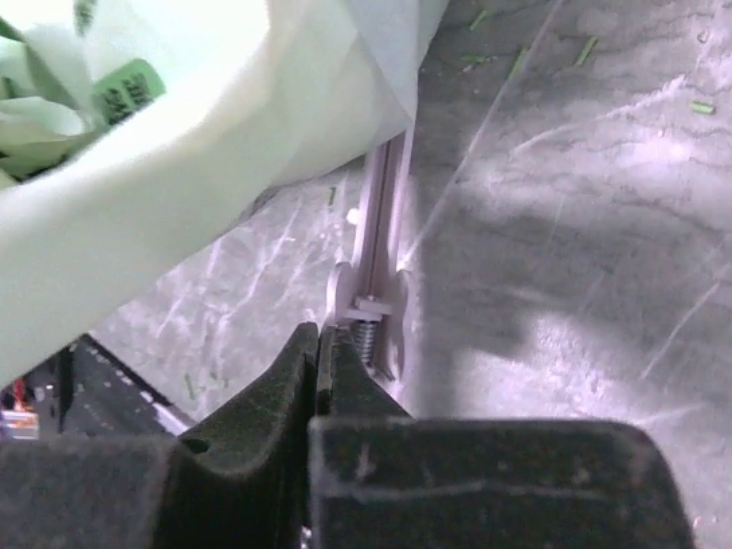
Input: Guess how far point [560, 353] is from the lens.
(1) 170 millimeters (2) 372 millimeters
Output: 1
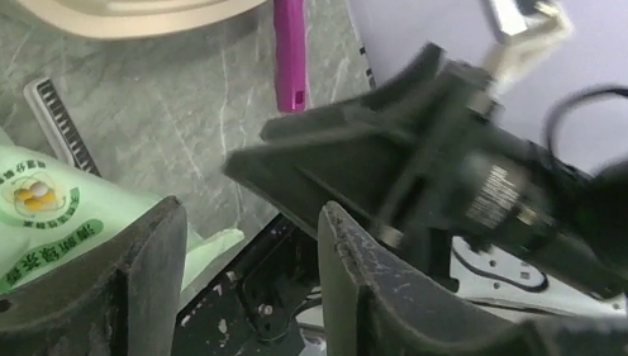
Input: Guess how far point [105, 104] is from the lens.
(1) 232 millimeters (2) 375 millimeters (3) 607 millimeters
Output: 2
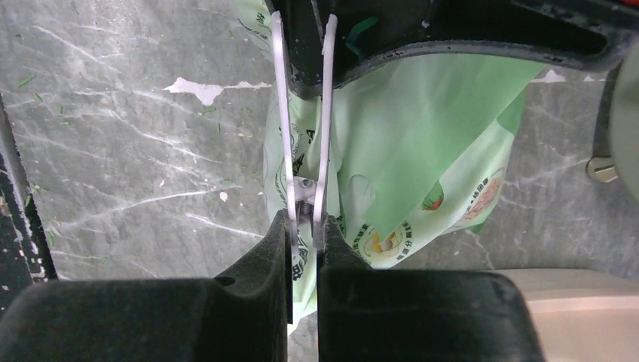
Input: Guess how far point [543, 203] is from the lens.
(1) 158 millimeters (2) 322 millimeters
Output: 2
